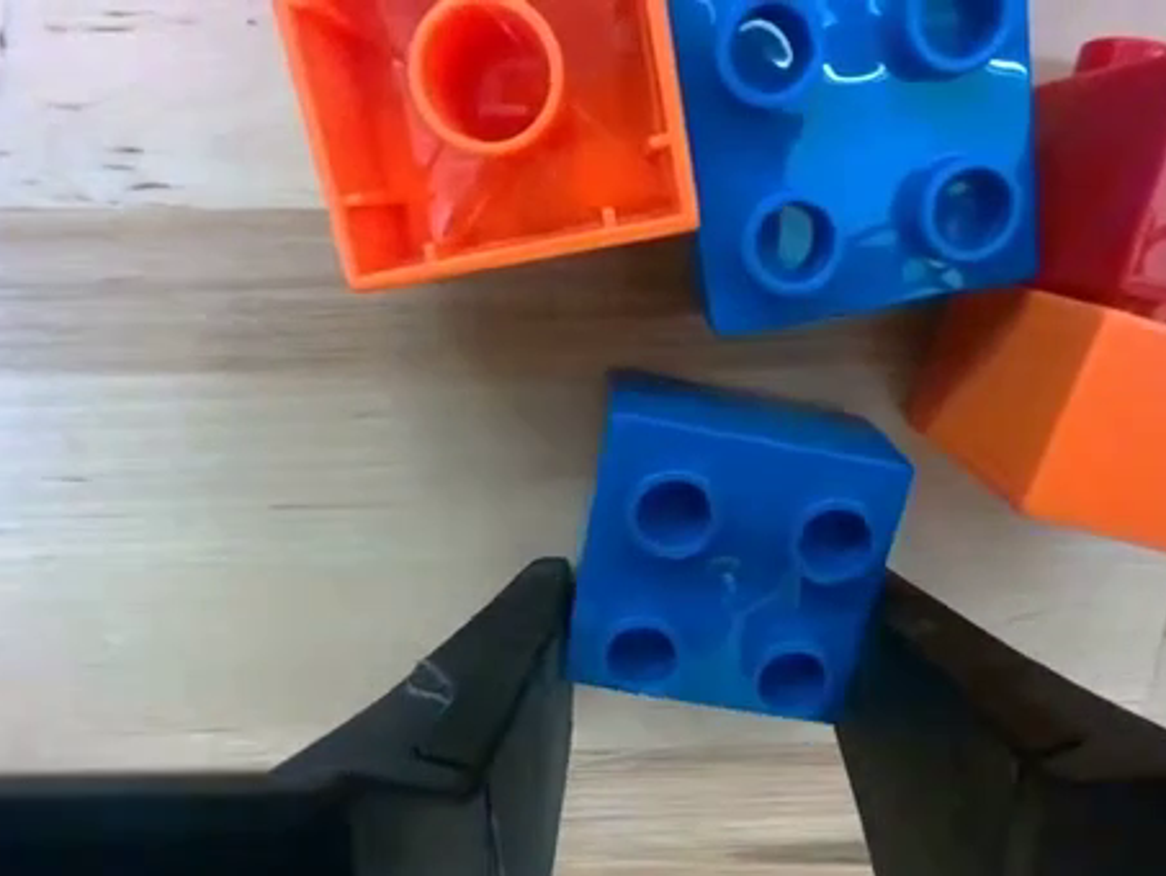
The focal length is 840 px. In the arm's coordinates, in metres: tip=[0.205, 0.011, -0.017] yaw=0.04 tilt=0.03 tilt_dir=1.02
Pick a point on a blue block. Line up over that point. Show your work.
Blue block: at (750, 498)
Going straight down, the gripper lands at: (717, 603)
Error right in the picture: about 0.001 m
Error up in the picture: about 0.022 m
Picture right, in the arm's axes = (cos(yaw), sin(yaw)) = (cos(0.04), sin(0.04)) = (0.999, 0.040)
Picture up, in the arm's axes = (-sin(yaw), cos(yaw)) = (-0.040, 0.999)
Move = error right * picture right + error up * picture up = 0.001 * (0.999, 0.040) + 0.022 * (-0.040, 0.999) = (0.000, 0.022) m
Target = tip + move = (0.205, 0.011) + (0.000, 0.022) = (0.205, 0.033) m
Length of the move = sqrt(0.000^2 + 0.022^2) = 0.022 m
Lined up to begin with (within 0.02 m)? 0.022 >= 0.02, so no
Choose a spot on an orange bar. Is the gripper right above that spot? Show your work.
Orange bar: at (1162, 439)
Going straight down, the gripper lands at: (717, 603)
Error right in the picture: about 0.034 m
Error up in the picture: about 0.032 m
Picture right, in the arm's axes = (cos(yaw), sin(yaw)) = (cos(0.04), sin(0.04)) = (0.999, 0.040)
Picture up, in the arm's axes = (-sin(yaw), cos(yaw)) = (-0.040, 0.999)
Move = error right * picture right + error up * picture up = 0.034 * (0.999, 0.040) + 0.032 * (-0.040, 0.999) = (0.033, 0.033) m
Target = tip + move = (0.205, 0.011) + (0.033, 0.033) = (0.238, 0.044) m
Length of the move = sqrt(0.033^2 + 0.033^2) = 0.047 m
Lined up (within 0.02 m)? 0.047 >= 0.02, so no
